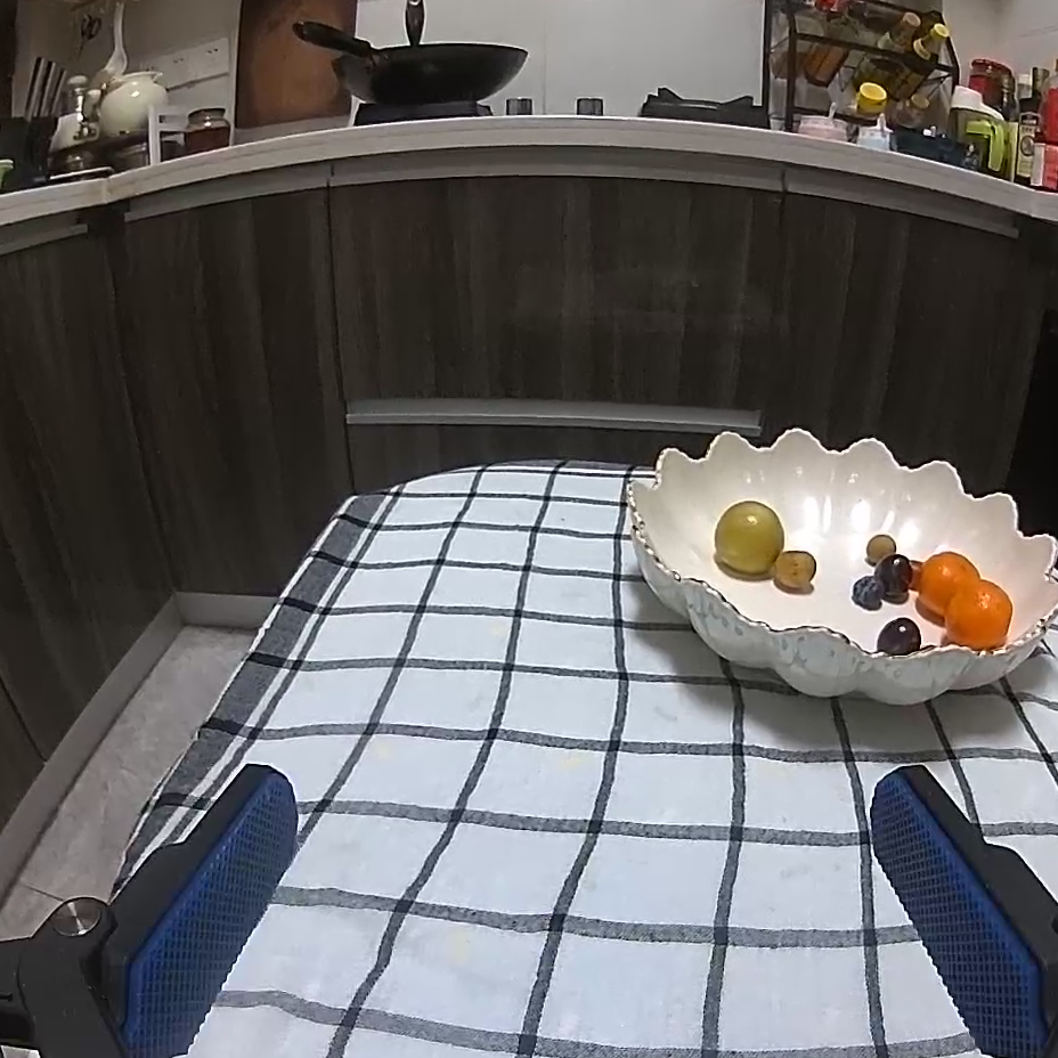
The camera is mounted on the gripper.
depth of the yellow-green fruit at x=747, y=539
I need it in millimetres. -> 448 millimetres.
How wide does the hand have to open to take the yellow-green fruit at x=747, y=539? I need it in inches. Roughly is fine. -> 2 inches.
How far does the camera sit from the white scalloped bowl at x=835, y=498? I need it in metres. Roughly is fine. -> 0.52 metres.
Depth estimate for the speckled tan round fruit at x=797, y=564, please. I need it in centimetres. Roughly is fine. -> 44 centimetres.
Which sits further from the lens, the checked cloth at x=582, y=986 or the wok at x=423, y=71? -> The wok.
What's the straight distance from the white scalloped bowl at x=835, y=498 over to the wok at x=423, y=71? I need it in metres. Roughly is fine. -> 0.89 metres.
